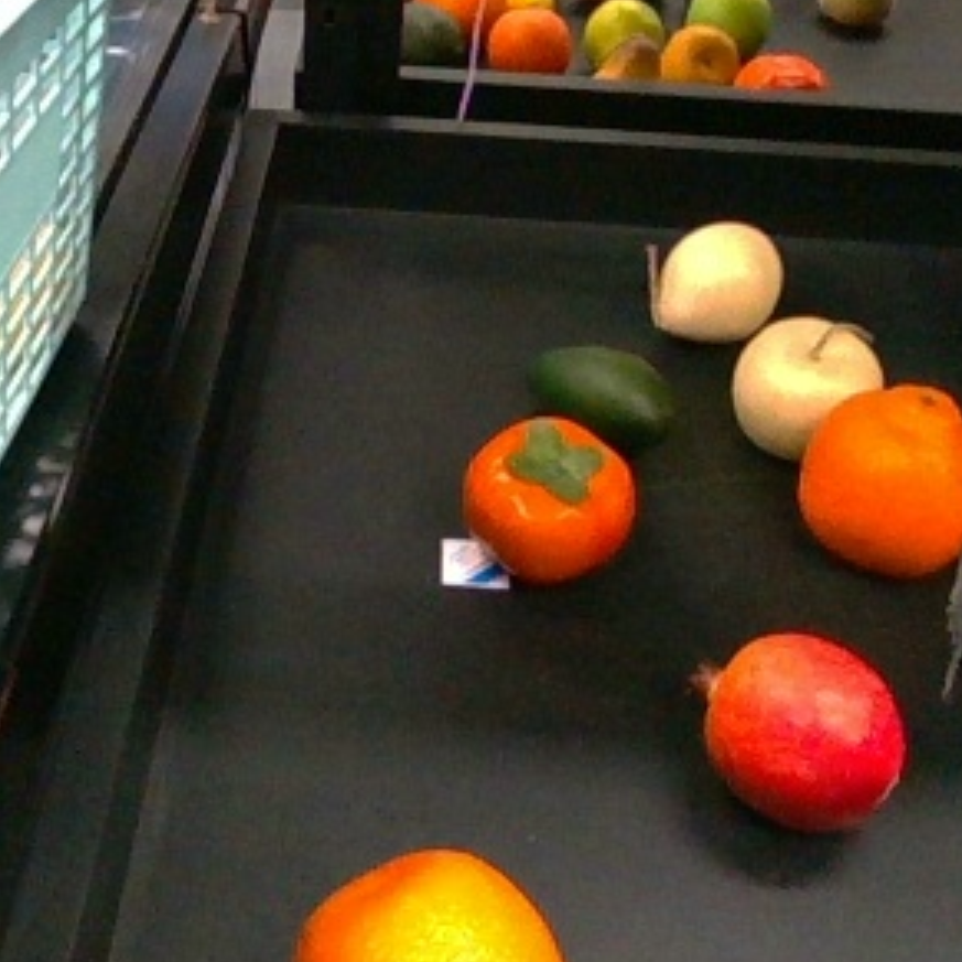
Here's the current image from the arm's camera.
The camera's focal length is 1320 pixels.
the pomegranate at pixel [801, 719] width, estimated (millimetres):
76
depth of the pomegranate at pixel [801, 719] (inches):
21.1
